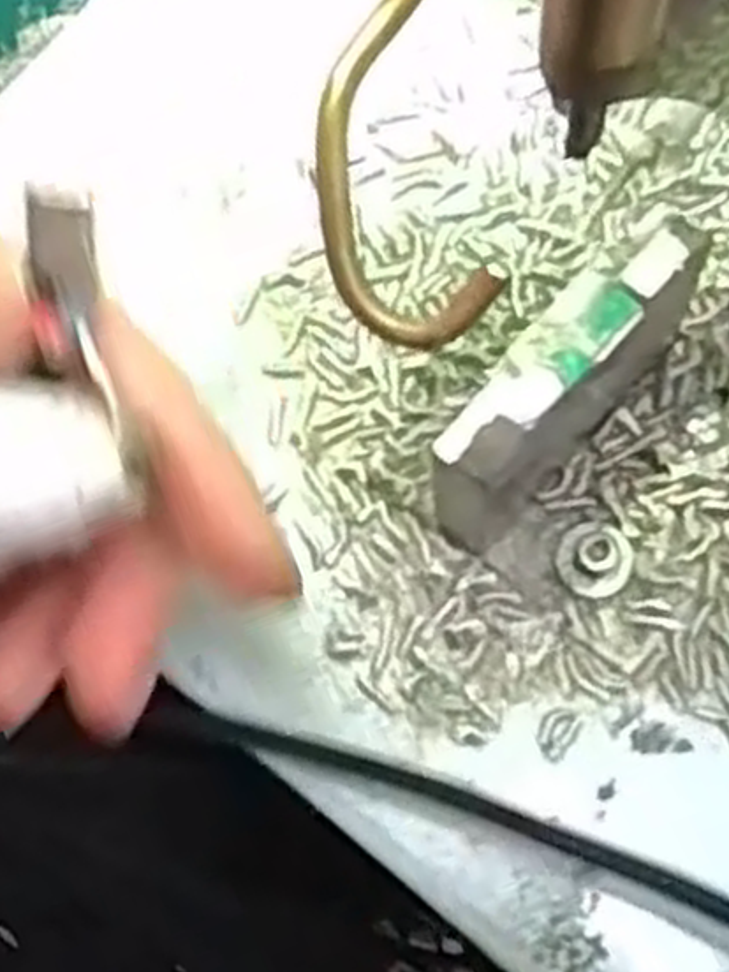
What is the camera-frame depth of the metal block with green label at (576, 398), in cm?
20.9
